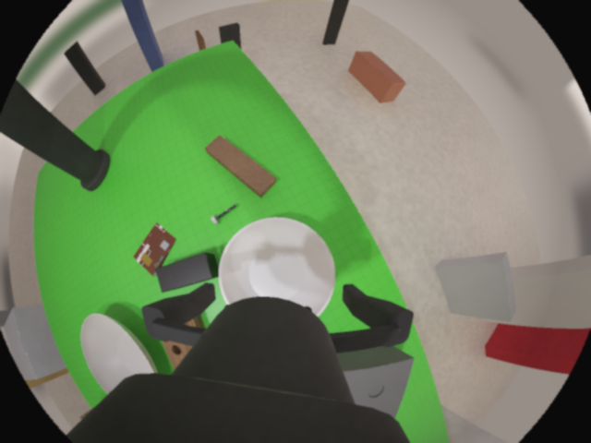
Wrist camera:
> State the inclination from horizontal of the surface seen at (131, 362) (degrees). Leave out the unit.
0
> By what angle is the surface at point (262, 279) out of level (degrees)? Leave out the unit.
0
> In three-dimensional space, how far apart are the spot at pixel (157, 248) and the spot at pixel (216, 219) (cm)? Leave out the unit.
10.5
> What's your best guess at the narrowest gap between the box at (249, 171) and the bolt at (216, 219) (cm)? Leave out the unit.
3.1
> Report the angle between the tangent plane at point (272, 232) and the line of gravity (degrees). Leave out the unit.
35
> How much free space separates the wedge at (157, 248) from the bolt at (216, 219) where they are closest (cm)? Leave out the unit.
6.4
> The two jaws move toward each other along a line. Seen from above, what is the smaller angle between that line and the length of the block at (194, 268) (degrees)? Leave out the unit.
19
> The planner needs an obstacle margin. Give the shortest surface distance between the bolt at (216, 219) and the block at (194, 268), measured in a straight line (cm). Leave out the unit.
3.9
